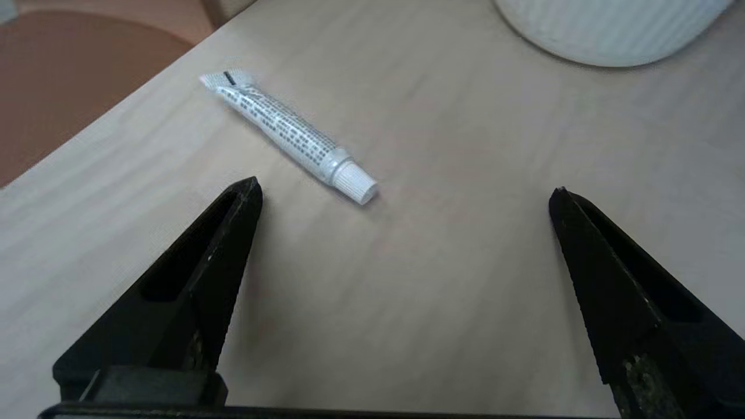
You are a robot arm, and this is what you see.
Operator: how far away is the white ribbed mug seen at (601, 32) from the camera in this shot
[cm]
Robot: 15.3
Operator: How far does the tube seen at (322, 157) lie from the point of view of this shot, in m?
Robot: 0.138
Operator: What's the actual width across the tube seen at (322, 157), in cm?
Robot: 1.4
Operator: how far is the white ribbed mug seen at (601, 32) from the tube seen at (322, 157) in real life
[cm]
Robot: 12.6
